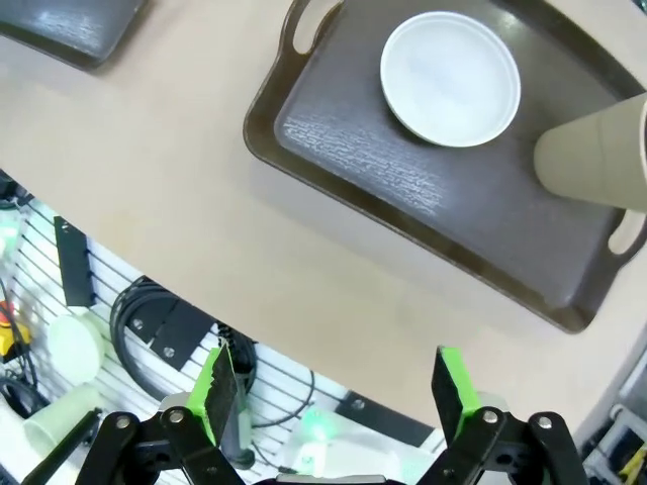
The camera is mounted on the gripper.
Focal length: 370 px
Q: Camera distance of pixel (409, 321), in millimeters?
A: 341 mm
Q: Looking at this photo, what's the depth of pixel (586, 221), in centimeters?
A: 31.4 cm
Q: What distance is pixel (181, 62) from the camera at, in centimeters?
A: 30.5 cm
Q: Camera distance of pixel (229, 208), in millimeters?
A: 328 mm
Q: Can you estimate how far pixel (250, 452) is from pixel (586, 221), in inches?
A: 21.6 in
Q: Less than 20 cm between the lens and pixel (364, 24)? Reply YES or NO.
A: NO
